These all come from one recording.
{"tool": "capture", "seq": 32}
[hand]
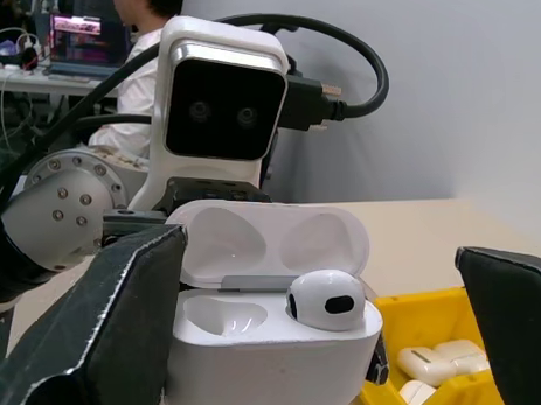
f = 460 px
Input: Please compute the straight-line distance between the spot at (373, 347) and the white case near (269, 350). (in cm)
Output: 2.7
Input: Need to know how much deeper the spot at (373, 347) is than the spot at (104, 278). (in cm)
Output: 3.9
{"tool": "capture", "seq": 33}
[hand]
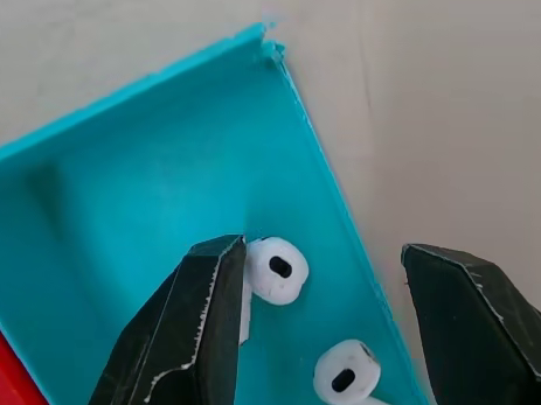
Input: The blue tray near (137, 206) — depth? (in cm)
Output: 11.5
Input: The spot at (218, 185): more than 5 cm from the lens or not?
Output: yes
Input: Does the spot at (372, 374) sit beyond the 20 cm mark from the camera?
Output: no
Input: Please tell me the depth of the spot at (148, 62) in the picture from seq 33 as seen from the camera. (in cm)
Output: 10.8
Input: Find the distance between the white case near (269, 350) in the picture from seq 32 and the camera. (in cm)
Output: 9.8
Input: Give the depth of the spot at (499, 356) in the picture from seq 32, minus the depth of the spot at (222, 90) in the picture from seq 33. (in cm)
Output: -2.8
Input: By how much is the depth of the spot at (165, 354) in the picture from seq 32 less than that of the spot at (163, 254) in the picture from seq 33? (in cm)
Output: 3.1
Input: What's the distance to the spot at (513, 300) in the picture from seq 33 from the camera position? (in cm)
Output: 6.8
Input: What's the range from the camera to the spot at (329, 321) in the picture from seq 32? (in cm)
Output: 10.4
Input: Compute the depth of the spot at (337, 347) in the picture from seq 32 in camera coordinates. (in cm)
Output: 10.3
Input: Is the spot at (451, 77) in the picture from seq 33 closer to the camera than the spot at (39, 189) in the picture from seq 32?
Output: yes
